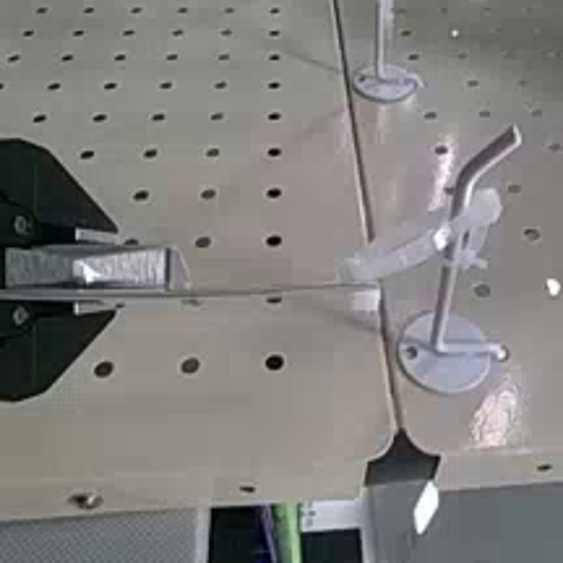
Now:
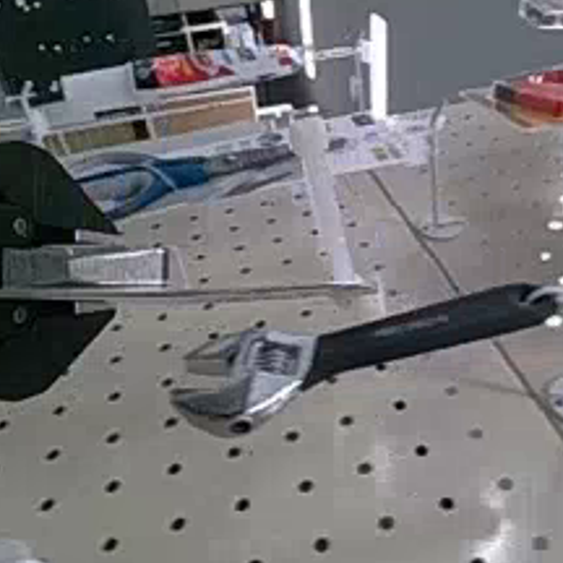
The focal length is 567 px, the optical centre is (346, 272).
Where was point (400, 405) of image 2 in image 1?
[226, 59]
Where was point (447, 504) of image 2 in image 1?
[220, 121]
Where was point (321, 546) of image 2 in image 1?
[101, 121]
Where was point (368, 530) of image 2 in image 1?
[142, 118]
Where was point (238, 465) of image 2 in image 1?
[65, 65]
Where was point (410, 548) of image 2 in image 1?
[167, 134]
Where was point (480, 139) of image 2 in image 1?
out of view
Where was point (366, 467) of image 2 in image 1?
[167, 86]
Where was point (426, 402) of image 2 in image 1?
[248, 60]
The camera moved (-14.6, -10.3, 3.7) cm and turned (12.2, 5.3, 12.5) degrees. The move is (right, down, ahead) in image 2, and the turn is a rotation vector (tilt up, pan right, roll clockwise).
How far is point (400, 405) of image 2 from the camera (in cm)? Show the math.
In image 1: (226, 59)
Lens distortion: small
Without the rotation = (226, 59) rotated by (-12.2, -5.3, -12.5) degrees = (148, 219)
Shift in x = 148 - 400 = -252 px
Pixels from centre = 148 - 346 = -198 px
Depth = (focal length · move right - pixels from centre · move ahead) / shift = (567 · (-14.6) - (-198) · 3.7) / (-252) = (-8278.2 - (-732.6)) / (-252) = -7545.6 / (-252) = 29.9 cm
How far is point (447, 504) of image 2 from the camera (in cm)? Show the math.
In image 1: (220, 121)
Lens distortion: small
Without the rotation = (220, 121) rotated by (-12.2, -5.3, -12.5) degrees = (151, 278)
Shift in x = 151 - 447 = -296 px
Pixels from centre = 151 - 346 = -195 px
Depth = (focal length · move right - pixels from centre · move ahead) / shift = (567 · (-14.6) - (-195) · 3.7) / (-296) = (-8278.2 - (-721.5)) / (-296) = -7556.7 / (-296) = 25.5 cm
